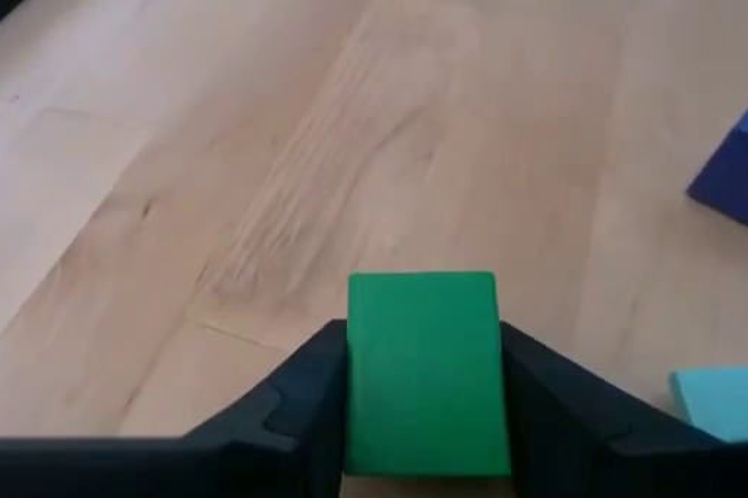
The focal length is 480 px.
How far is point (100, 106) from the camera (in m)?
0.149
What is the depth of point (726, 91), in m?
0.125
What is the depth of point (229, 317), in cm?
10.9
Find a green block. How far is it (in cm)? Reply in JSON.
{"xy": [425, 372], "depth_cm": 8.5}
